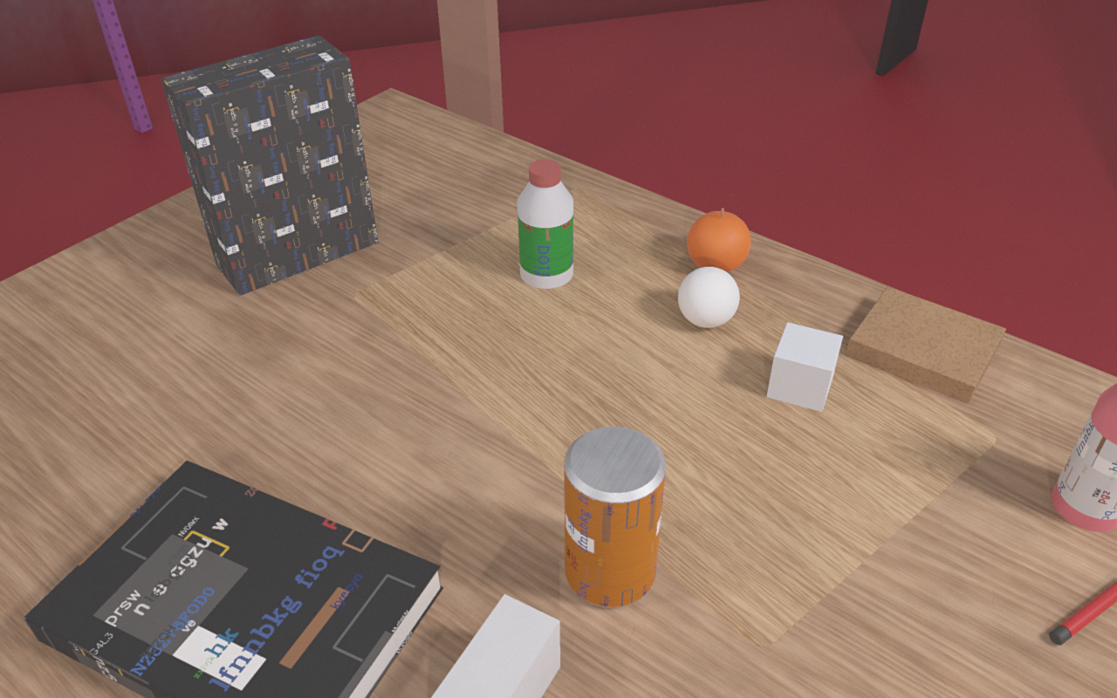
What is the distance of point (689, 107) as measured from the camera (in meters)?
3.231

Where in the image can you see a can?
(613, 515)

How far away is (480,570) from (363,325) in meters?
0.309

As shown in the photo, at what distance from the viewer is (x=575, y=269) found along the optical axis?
0.988 metres

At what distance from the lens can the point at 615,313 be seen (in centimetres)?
93.4

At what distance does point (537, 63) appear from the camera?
3496 millimetres

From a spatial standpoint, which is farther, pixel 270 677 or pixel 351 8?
pixel 351 8

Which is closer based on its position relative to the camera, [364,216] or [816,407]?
[816,407]

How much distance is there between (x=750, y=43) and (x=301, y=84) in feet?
9.936

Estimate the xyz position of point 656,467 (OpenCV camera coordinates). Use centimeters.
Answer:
(6.3, 7.6, 62.2)

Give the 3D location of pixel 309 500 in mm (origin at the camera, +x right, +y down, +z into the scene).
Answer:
(-196, 119, 762)

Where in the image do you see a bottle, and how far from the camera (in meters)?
(545, 228), 0.917 meters

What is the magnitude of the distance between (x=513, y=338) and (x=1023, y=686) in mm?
497

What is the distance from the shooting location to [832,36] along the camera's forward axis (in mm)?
3651

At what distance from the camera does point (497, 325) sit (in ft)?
3.023

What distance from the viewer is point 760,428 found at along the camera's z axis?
2.679ft

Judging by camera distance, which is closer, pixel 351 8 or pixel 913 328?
pixel 913 328

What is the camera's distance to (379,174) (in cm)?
113.2

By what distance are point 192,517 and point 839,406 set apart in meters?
0.531
